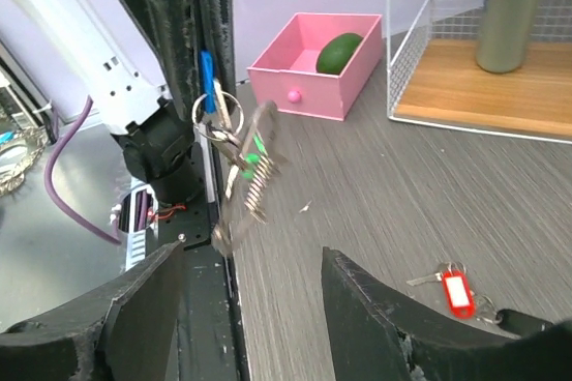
Spin the picture half a turn in its own plane. Which side of the red-tagged key @ [455, 282] is the blue tag @ [207, 59] on then, right or left?
Answer: right
Suppose I rotate this shot 90° clockwise to make it portrait. Will the red-tagged key @ [455, 282] sit lower or higher in the frame than the blue tag @ [207, 59]?
Answer: lower
If detections are sorted by top-left-origin y in descending order, which comes first, the red-tagged key @ [455, 282] or the blue tag @ [207, 59]?
Answer: the red-tagged key
Viewed upside down, would the blue tag @ [207, 59] look lower in the photo than the red-tagged key @ [455, 282]?
Answer: yes
